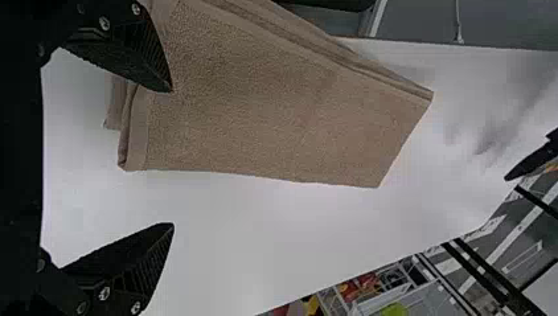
Report the depth value at the surface at (98, 122). Measure in cm.
26cm.
i need the depth for the surface at (476, 208)
Measure in cm.
84cm.
Is the surface at (425, 15) set back farther from the camera than the surface at (161, 39)?
Yes.
Estimate the distance between the camera and the surface at (172, 68). Measure in cm.
26cm.
Check whether the distance from the camera to the surface at (123, 119) is below 15cm.
No.
So how far away from us is the surface at (271, 32) in this picture in cm?
28cm.
How far apart are the surface at (425, 15) and the surface at (271, 32) in real space, point to point in cm?
141cm.
Find the distance between the surface at (161, 39) and the surface at (123, 119). Measure in cm.
8cm.
